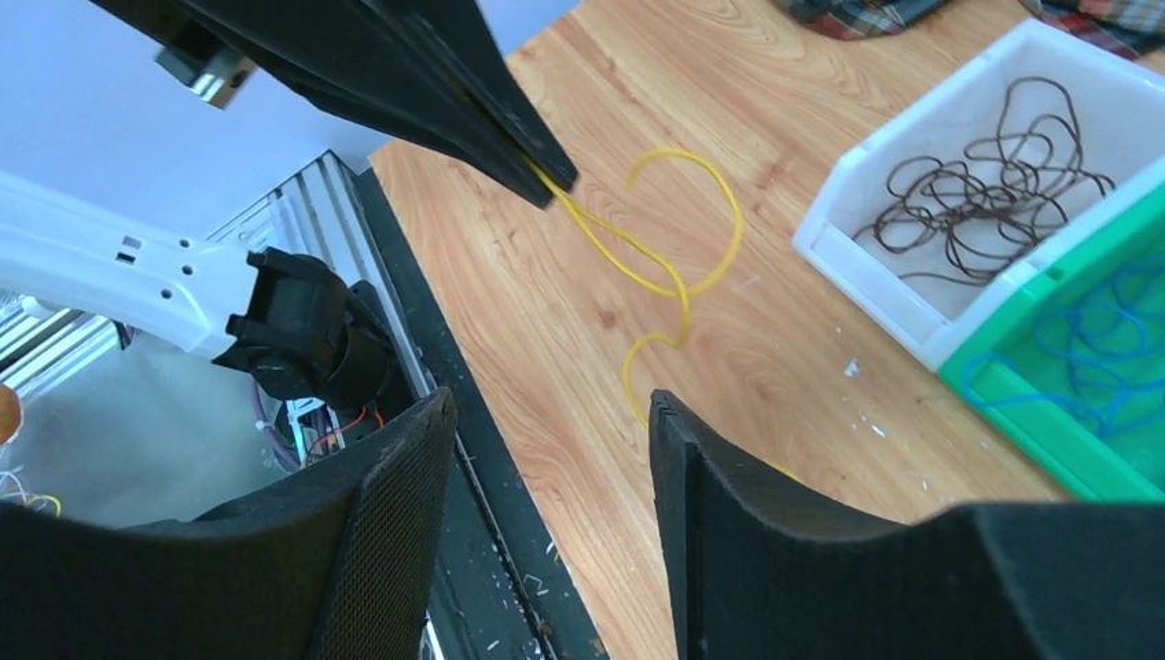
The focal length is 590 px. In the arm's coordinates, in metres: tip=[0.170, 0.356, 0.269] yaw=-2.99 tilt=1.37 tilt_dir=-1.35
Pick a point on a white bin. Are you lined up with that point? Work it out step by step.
White bin: at (928, 310)
Where the gripper would land, going straight down: (702, 544)
Gap right in the image ~ 0.146 m
Gap up in the image ~ 0.112 m
Image right, in the arm's axes = (cos(yaw), sin(yaw)) = (cos(-2.99), sin(-2.99)) = (-0.989, -0.151)
Image up, in the arm's axes = (-sin(yaw), cos(yaw)) = (0.151, -0.989)
Move = gap right * image right + gap up * image up = 0.146 * (-0.989, -0.151) + 0.112 * (0.151, -0.989) = (-0.127, -0.133) m
Target = tip + move = (0.170, 0.356) + (-0.127, -0.133) = (0.043, 0.223) m
Distance to move = sqrt((-0.127)**2 + (-0.133)**2) = 0.184 m
Lined up (within 0.02 m)? 0.184 >= 0.02, so no
